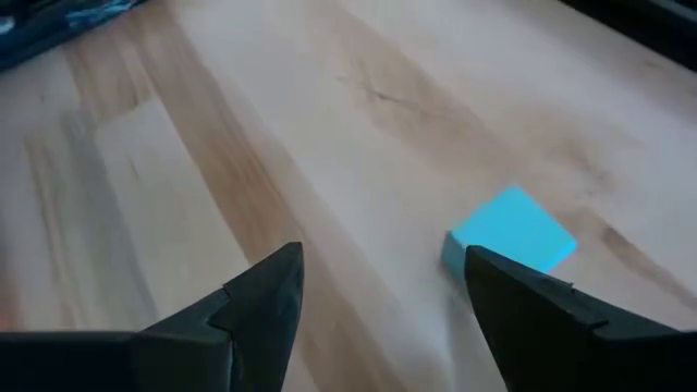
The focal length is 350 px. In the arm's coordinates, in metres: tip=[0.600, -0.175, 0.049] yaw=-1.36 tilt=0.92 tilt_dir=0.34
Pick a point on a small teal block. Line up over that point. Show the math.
Small teal block: at (536, 239)
Going straight down, the gripper lands at: (396, 294)
Offset right in the picture ~ 0.050 m
Offset up in the picture ~ 0.010 m
Picture right, in the arm's axes = (cos(yaw), sin(yaw)) = (cos(-1.36), sin(-1.36)) = (0.209, -0.978)
Picture up, in the arm's axes = (-sin(yaw), cos(yaw)) = (0.978, 0.209)
Move = offset right * picture right + offset up * picture up = 0.050 * (0.209, -0.978) + 0.010 * (0.978, 0.209) = (0.020, -0.047) m
Target = tip + move = (0.600, -0.175) + (0.020, -0.047) = (0.620, -0.222) m
Distance to move = sqrt(0.020**2 + (-0.047)**2) = 0.051 m
Lined up before moving (within 0.02 m)? 0.051 >= 0.02, so no
